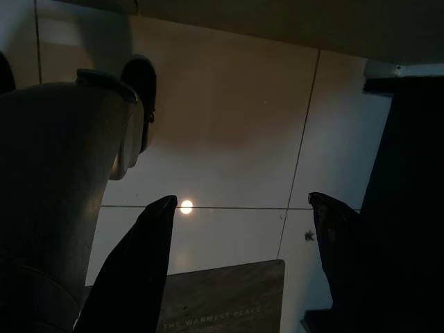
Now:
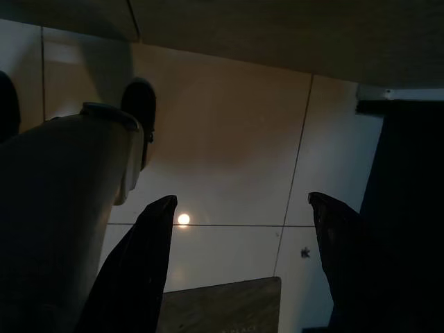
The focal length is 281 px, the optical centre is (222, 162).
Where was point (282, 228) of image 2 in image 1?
[286, 211]
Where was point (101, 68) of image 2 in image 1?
[99, 45]
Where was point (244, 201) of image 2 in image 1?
[248, 183]
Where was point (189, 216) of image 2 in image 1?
[191, 201]
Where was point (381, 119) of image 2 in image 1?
[389, 99]
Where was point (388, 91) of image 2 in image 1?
[399, 67]
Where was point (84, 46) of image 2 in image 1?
[80, 21]
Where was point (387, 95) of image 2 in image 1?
[397, 72]
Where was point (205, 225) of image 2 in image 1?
[208, 207]
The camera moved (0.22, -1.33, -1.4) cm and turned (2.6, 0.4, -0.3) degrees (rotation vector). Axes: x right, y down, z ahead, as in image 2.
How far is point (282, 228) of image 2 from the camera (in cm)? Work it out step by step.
In image 1: (286, 211)
Lens distortion: small
Corrected for the turn = (286, 211) rotated by (-2.6, -0.4, 0.3) degrees = (284, 224)
Parallax in y = 224 - 228 = -4 px, too small to triangulate
Estimated depth ≈ 72.4 cm
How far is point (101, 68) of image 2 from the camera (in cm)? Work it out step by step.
In image 1: (99, 45)
Lens distortion: small
Corrected for the turn = (99, 45) rotated by (-2.6, -0.4, 0.3) degrees = (99, 59)
Parallax in y = 59 - 68 = -9 px, too small to triangulate
Estimated depth ≈ 52.6 cm
